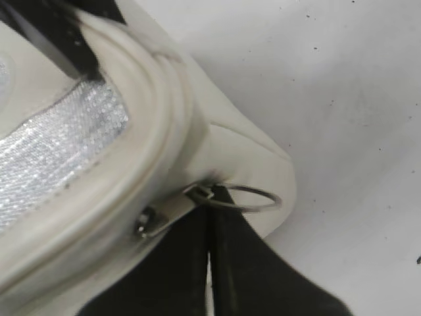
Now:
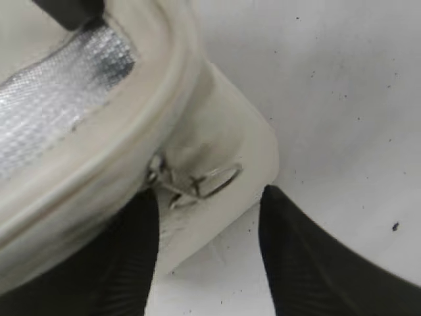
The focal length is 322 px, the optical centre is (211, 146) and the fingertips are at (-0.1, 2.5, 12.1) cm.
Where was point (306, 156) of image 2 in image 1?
[326, 184]
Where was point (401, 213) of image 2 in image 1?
out of view
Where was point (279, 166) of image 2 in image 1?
[297, 195]
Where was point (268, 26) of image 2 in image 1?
[285, 55]
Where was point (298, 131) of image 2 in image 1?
[316, 158]
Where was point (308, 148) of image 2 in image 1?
[327, 176]
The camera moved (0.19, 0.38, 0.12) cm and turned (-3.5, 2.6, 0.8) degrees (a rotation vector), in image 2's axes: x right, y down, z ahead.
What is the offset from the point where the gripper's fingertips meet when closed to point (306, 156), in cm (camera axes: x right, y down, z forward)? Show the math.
Same point in image 1: (326, 184)
Lens distortion: small
Without the rotation = (326, 184) rotated by (3.5, -2.6, -0.8) degrees = (310, 162)
Parallax in y = 162 − 156 = 6 px, too small to triangulate
Depth ≈ 16.5 cm
Right of the camera = (x − centre x) × depth / focal length = (306 − 211) × 16.5 / 322 = 4.9 cm
Down from the camera = (y − centre y) × depth / focal length = (156 − 146) × 16.5 / 322 = 0.5 cm
Offset = (right, down, depth) − fingertips = (4.9, 0.5, 16.5) − (-0.1, 2.5, 12.1) = (5.0, -2.0, 4.4) cm
Between the fingers? no
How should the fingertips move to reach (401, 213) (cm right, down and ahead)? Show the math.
Same point in image 1: out of view, so can't triangulate
Depth ≈ 14.6 cm
Right of the camera = (x − centre x) × depth / focal length = (401 − 211) × 14.6 / 322 = 8.6 cm
Down from the camera = (y − centre y) × depth / focal length = (213 − 146) × 14.6 / 322 = 3.0 cm
Offset = (right, down, depth) − fingertips = (8.6, 3.0, 14.6) − (-0.1, 2.5, 12.1) = (8.7, 0.5, 2.5) cm
Between the fingers? no
